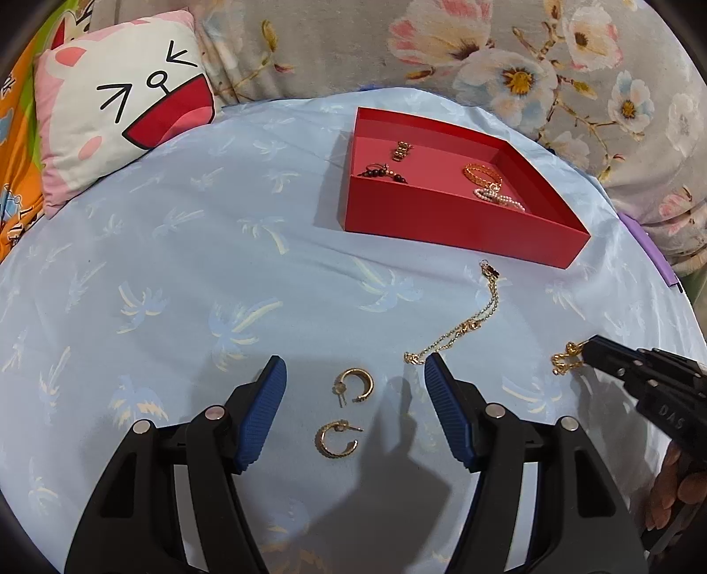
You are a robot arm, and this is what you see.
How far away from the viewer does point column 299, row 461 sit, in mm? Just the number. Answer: 100
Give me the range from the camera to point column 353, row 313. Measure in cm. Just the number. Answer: 15.8
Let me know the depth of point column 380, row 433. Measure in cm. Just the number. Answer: 11.4
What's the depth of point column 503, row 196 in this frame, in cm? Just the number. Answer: 26.6
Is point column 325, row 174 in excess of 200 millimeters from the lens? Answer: Yes.
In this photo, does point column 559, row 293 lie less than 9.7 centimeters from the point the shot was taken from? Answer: No.
